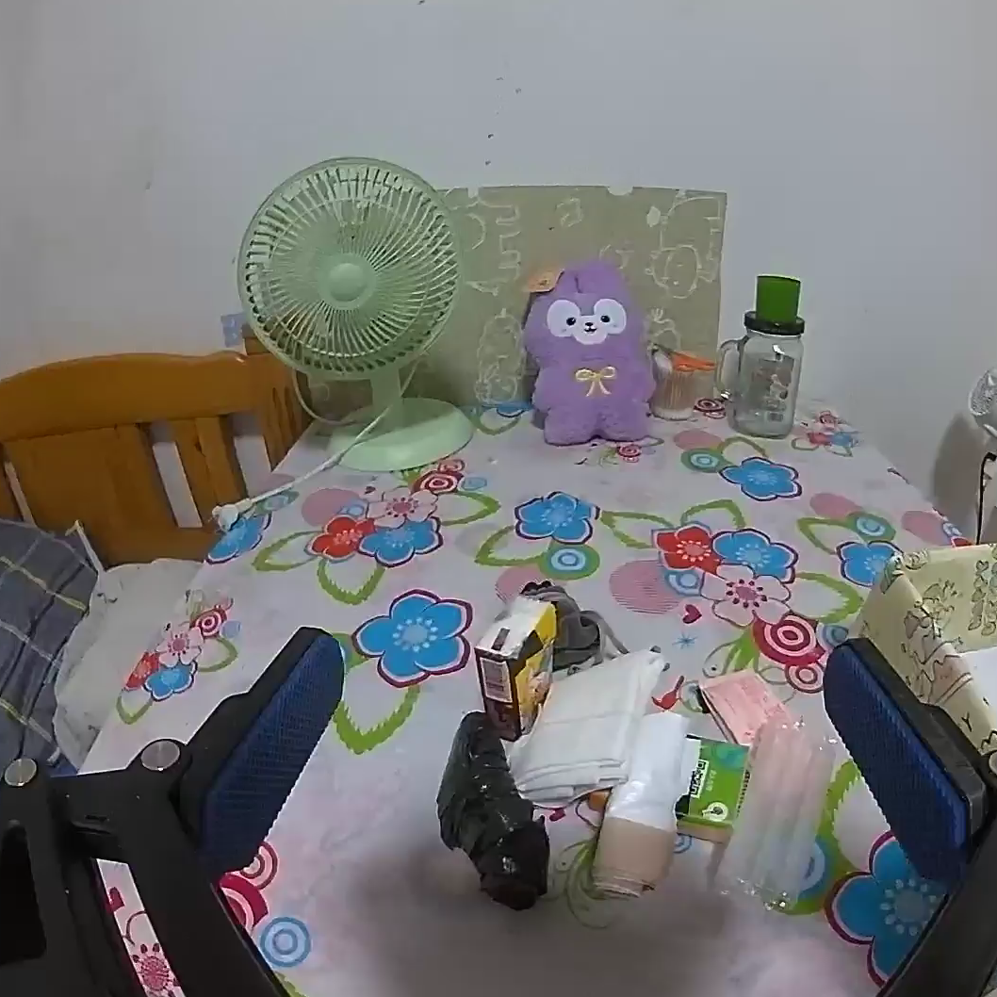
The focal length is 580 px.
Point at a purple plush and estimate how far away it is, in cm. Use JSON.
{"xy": [581, 334], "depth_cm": 64.4}
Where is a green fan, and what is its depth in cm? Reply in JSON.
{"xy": [346, 253], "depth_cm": 45.7}
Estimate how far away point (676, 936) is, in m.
0.198
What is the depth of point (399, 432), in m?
0.636
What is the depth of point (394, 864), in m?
0.229
